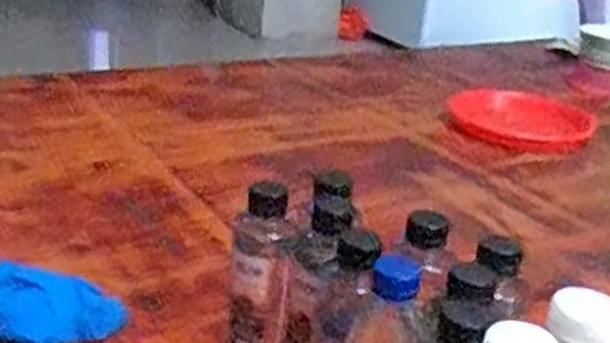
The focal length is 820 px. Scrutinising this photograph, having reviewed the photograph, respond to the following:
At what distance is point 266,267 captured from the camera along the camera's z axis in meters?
0.651

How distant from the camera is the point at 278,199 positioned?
647 millimetres

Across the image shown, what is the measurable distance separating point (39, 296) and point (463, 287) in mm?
396

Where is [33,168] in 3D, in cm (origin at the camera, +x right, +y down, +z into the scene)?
(-38.1, -0.5, 113.8)

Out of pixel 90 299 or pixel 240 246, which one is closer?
pixel 240 246

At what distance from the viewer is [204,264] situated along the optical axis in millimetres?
929

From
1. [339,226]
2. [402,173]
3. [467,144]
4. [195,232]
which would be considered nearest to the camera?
[339,226]

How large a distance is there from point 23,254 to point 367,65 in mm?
920

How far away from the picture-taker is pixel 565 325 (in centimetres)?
48.2

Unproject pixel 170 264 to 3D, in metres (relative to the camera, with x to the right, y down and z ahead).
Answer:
(-0.152, 0.106, 0.922)

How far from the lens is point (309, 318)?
2.097ft

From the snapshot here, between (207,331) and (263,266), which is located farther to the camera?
(207,331)

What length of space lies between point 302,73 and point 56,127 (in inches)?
19.81

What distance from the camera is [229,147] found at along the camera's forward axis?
1301mm

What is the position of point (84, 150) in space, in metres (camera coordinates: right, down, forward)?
(-0.326, -0.031, 1.201)

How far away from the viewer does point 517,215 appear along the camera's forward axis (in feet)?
3.704

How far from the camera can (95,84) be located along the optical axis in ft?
4.979

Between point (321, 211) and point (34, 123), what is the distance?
76.2 centimetres

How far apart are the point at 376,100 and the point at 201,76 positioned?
0.356 meters

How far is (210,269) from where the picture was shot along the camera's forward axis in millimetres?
919

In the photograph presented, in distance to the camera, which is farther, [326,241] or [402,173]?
[402,173]

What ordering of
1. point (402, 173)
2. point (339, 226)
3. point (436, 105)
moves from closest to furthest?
1. point (339, 226)
2. point (402, 173)
3. point (436, 105)

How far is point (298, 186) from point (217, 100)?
87.8cm
